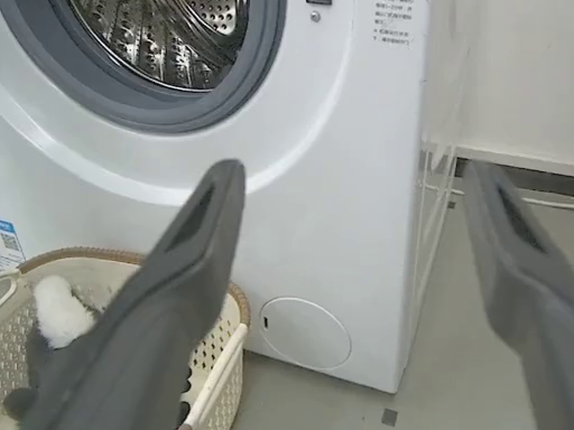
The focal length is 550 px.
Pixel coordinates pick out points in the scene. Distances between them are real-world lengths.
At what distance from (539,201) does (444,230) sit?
0.673ft

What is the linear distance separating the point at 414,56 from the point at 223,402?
37.8cm

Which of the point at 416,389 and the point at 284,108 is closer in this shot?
the point at 284,108

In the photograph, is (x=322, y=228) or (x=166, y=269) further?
(x=322, y=228)

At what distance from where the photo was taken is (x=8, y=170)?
0.707m

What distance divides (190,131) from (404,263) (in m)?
0.258

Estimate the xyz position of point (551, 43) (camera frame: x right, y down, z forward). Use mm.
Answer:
(436, -283, 846)

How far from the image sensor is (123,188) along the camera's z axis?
0.647 metres

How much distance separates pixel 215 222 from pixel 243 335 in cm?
49.1

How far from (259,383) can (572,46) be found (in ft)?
2.313

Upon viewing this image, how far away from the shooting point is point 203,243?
0.091 meters

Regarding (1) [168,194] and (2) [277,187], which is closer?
(2) [277,187]

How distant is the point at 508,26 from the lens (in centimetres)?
85.8

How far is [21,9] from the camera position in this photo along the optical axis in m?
0.581

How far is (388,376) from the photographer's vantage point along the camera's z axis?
645mm

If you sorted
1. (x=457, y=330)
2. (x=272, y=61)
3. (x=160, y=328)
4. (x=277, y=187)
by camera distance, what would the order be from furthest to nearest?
(x=457, y=330)
(x=277, y=187)
(x=272, y=61)
(x=160, y=328)

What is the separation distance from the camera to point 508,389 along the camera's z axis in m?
0.685

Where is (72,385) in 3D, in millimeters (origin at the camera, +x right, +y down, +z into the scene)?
(-26, 20, 71)

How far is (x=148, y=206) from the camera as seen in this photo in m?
0.638

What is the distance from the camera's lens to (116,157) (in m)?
0.640

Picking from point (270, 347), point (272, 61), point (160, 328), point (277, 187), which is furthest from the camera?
point (270, 347)

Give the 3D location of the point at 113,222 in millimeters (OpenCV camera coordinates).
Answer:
(-204, 6, 678)
